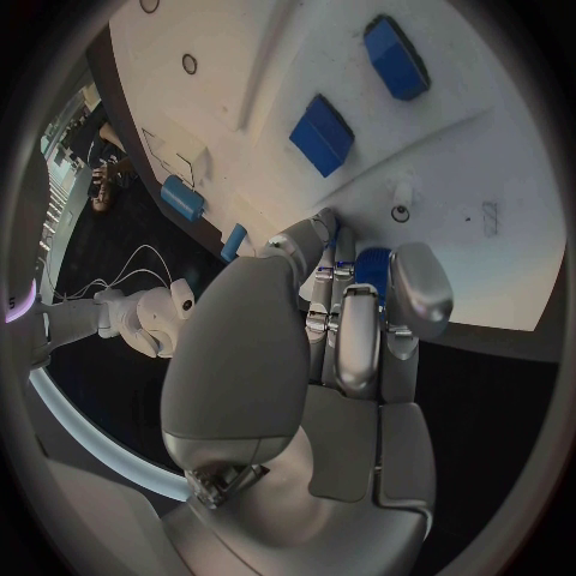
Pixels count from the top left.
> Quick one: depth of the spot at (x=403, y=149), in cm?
I'd say 5.2 centimetres.
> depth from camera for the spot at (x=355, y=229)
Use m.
I'd say 0.121 metres.
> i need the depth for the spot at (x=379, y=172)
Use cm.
It's about 7.1 centimetres away.
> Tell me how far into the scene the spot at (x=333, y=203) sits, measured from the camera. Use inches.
The camera is 4.4 inches from the spot at (x=333, y=203).
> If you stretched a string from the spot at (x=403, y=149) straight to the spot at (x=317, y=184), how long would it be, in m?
Somewhere around 0.057 metres.
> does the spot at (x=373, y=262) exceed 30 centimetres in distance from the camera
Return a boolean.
False
